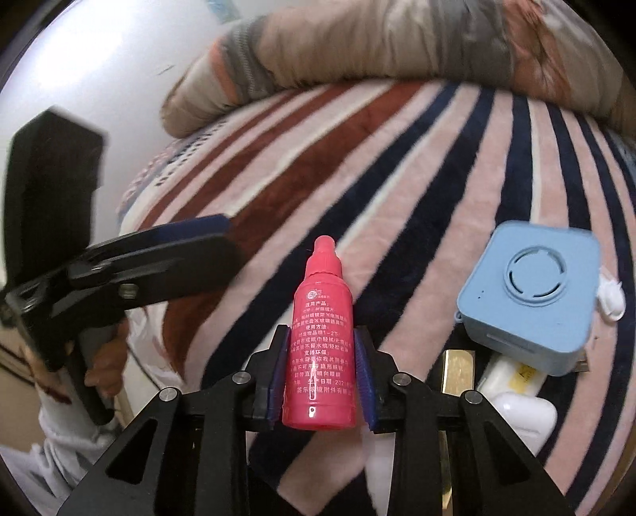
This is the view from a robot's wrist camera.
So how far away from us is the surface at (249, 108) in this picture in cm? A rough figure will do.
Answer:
~58 cm
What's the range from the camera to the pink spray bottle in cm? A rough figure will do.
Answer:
~11 cm
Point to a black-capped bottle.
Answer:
I don't see any black-capped bottle in this image.
